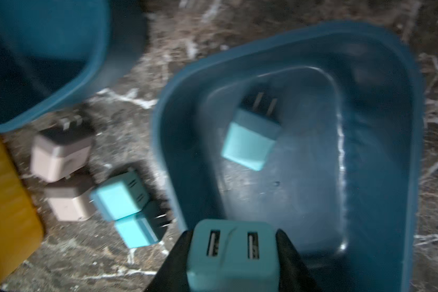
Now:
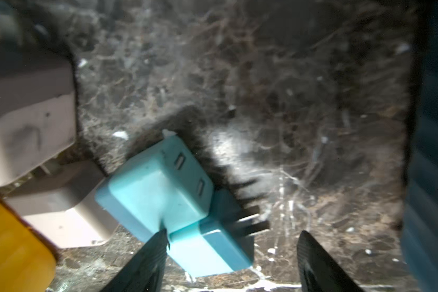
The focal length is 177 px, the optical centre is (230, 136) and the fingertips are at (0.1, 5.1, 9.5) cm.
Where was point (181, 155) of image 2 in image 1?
[134, 180]
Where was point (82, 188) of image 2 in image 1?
[82, 188]
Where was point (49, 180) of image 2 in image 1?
[67, 182]
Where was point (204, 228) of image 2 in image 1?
[137, 217]
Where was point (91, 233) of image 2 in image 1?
[79, 213]
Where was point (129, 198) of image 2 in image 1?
[105, 197]
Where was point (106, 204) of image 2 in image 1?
[93, 199]
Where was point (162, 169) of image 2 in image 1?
[123, 185]
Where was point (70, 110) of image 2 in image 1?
[87, 152]
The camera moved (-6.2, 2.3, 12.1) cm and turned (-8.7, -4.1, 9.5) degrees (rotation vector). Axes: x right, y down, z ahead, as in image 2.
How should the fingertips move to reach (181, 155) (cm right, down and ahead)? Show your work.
In image 1: (134, 180)
Lens distortion: small, but non-square pixels can throw off triangulation
Depth by eye ≈ 9.1 cm
Right of the camera = (x − centre x) × depth / focal length = (181 − 230) × 9.1 / 177 = -2.5 cm
Down from the camera = (y − centre y) × depth / focal length = (155 − 136) × 9.1 / 177 = 1.0 cm
Offset = (right, down, depth) − fingertips = (-2.5, 1.0, 9.1) − (0.1, 5.1, 9.5) = (-2.6, -4.1, -0.4) cm
Between the fingers? no
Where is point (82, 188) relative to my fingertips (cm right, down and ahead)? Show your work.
In image 1: (82, 188)
Lens distortion: small, but non-square pixels can throw off triangulation
Depth by eye ≈ 9.9 cm
Right of the camera ≈ -8.3 cm
Down from the camera ≈ 2.7 cm
Offset = (right, down, depth) − fingertips = (-8.3, 2.7, 9.9) − (0.1, 5.1, 9.5) = (-8.4, -2.4, 0.4) cm
Between the fingers? no
